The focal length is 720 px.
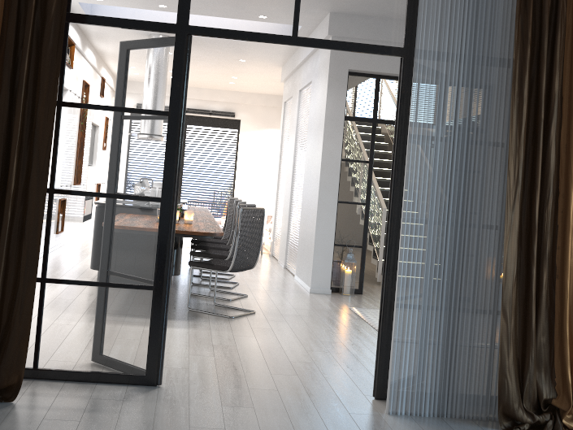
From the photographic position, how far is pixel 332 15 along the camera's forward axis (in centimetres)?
433

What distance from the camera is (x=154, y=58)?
420 centimetres

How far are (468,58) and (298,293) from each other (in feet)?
15.8

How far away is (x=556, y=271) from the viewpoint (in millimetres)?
4269

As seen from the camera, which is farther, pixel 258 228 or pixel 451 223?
pixel 258 228

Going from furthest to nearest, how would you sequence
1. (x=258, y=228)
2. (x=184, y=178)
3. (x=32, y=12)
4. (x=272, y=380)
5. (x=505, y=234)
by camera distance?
(x=184, y=178)
(x=258, y=228)
(x=272, y=380)
(x=505, y=234)
(x=32, y=12)

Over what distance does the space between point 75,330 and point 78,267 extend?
14.4 inches

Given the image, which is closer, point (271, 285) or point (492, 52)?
point (492, 52)

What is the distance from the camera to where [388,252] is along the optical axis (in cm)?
444

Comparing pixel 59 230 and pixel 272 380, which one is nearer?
pixel 59 230

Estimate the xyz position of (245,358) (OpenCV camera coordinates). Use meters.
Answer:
(-0.30, 1.01, 5.19)

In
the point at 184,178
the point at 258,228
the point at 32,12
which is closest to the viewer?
the point at 32,12

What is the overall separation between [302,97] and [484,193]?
6.66 meters

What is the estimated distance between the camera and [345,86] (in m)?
8.59

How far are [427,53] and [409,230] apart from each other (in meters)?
1.03

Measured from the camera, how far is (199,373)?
15.3ft

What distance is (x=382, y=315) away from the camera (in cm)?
446

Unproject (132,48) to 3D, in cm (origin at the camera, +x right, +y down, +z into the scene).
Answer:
(-91, -99, 418)

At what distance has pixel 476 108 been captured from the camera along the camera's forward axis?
166 inches

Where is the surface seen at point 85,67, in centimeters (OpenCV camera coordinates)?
(-118, -87, 415)

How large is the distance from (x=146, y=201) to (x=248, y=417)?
1352 millimetres

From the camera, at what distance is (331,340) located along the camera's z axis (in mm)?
6057

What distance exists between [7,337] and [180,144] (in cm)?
143
